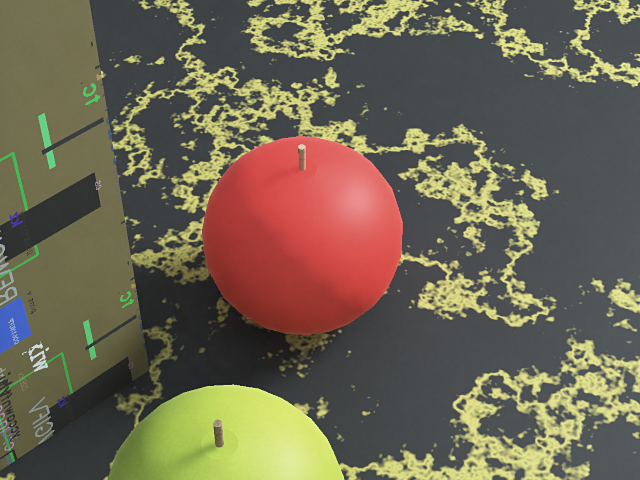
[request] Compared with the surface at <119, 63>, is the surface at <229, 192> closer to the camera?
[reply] yes
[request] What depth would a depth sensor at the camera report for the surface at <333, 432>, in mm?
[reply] 431 mm
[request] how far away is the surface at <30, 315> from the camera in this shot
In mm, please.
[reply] 384 mm
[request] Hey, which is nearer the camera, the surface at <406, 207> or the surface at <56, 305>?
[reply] the surface at <56, 305>
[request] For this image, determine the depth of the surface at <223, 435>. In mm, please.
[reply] 349 mm
